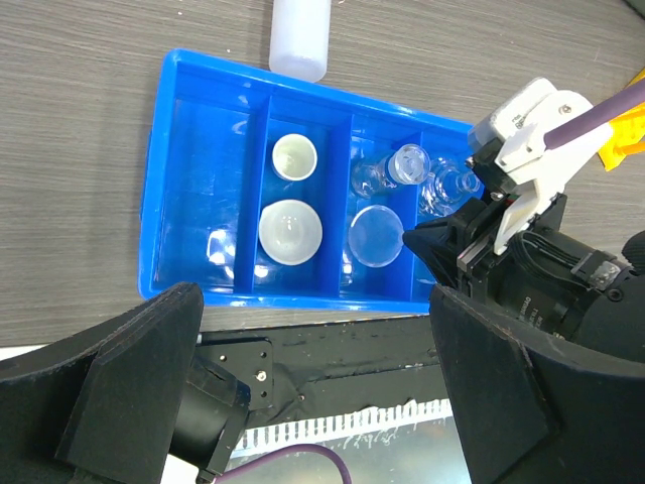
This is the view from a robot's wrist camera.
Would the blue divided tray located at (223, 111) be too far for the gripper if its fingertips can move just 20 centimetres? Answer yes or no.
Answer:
Yes
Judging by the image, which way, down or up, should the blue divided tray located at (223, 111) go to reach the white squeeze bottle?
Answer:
Up
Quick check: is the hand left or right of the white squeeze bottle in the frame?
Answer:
Right
